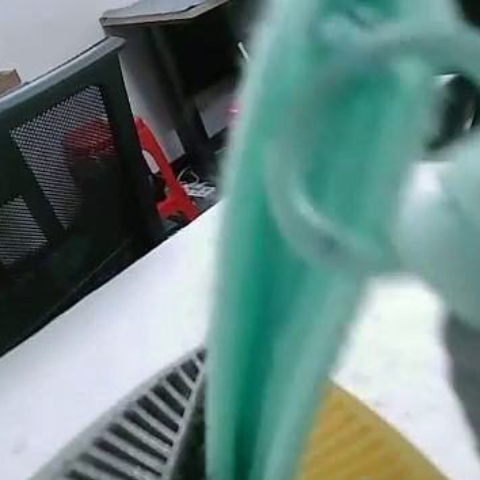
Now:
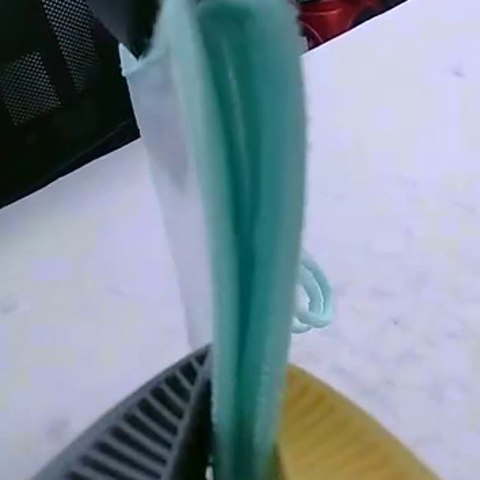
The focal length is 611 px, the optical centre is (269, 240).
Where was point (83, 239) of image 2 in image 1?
[82, 368]
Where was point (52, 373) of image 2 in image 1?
out of view
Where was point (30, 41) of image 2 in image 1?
[14, 192]
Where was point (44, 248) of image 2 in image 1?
[46, 383]
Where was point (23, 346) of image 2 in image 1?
out of view
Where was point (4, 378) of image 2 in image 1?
out of view
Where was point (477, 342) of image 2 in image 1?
[457, 410]
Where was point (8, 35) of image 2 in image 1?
out of view
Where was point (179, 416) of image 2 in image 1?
on the gripper
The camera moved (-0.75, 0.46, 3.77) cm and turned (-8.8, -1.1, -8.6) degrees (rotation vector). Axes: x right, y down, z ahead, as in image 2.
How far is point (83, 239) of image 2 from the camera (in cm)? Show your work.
Match in image 1: (82, 368)
Lens distortion: small
With the camera's turn undone = (82, 368) rotated by (8.8, 1.1, 8.6) degrees = (88, 245)
Parallax in y = 245 - 239 = 6 px, too small to triangulate
Estimated depth ≈ 44.5 cm
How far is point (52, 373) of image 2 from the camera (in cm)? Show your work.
Match in image 1: out of view, so can't triangulate
Estimated depth ≈ 35.0 cm
